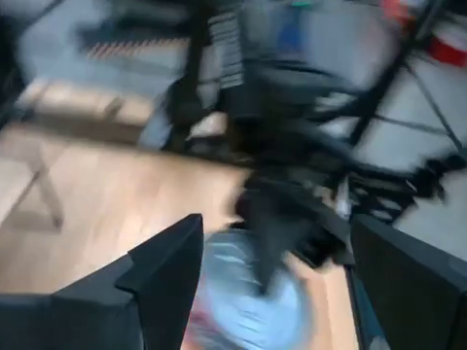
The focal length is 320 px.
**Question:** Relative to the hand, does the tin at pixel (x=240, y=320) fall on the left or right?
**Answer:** left

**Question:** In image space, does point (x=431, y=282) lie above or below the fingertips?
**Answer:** below

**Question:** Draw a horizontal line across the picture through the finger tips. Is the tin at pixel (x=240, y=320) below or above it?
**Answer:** below

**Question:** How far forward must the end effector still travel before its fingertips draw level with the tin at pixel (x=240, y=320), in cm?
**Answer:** 4.9 cm

